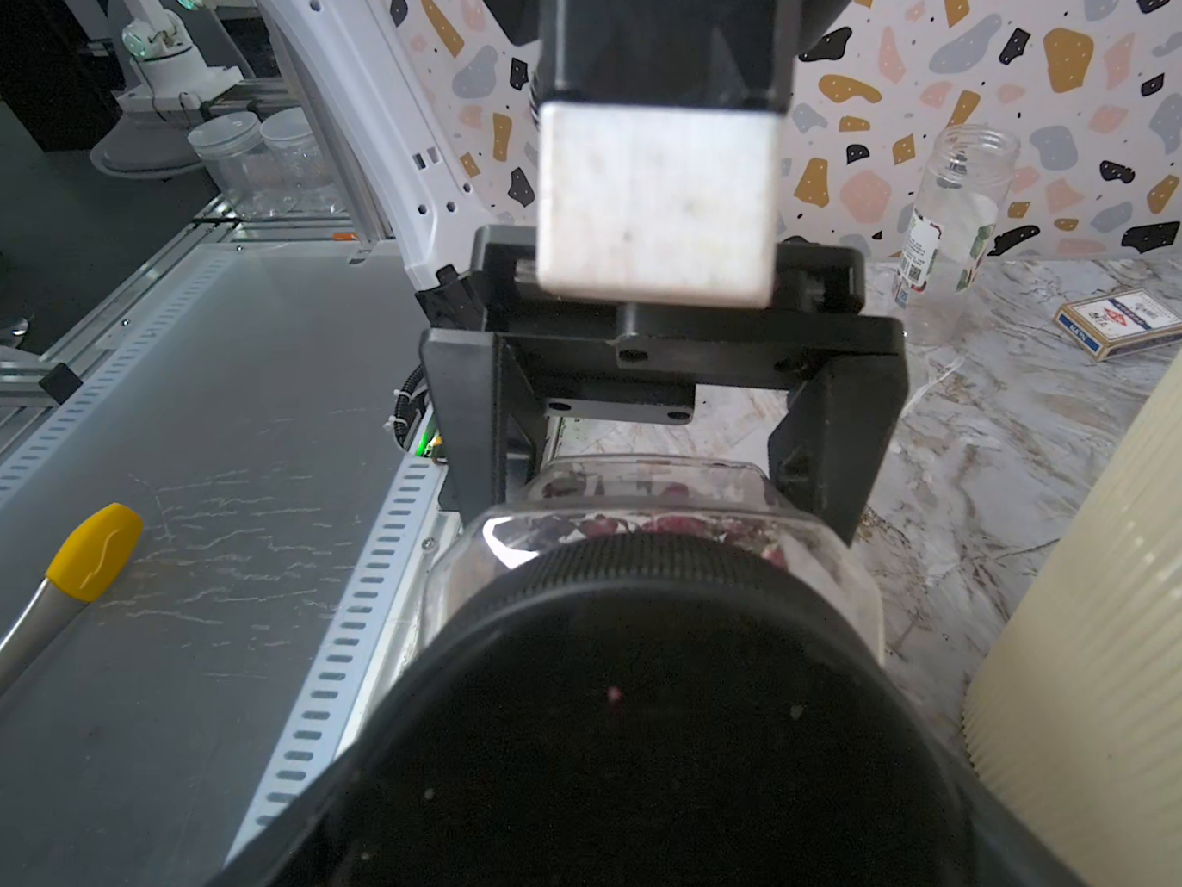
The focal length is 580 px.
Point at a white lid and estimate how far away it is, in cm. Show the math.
Location: (229, 133)
Edges: (192, 147), (260, 125)
Size in the image = √((260 - 192)² + (147 - 125)²) = 71 px
Actual size ≈ 8.7 cm
Distance = focal length × actual size / size in the image = 580 × 8.7 / 71 = 71.1 cm
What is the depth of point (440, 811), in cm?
6.9
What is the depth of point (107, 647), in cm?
39.8
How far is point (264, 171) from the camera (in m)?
0.784
